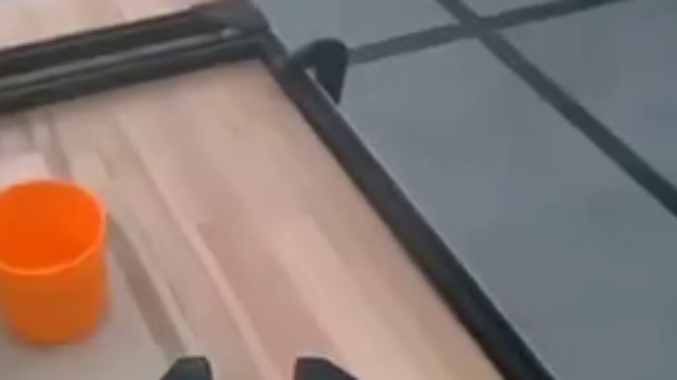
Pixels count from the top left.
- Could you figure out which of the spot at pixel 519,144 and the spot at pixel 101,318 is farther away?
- The spot at pixel 519,144.
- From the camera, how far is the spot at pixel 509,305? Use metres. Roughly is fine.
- 1.9 meters.
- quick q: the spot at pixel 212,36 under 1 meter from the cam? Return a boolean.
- True
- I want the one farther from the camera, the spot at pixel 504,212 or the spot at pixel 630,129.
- The spot at pixel 630,129.
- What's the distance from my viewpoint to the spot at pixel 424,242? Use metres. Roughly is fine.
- 0.7 meters.
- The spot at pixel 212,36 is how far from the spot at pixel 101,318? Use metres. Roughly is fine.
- 0.4 meters.
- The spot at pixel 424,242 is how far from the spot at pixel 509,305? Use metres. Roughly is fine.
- 1.3 meters.
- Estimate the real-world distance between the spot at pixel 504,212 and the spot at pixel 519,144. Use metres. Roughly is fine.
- 0.3 meters.
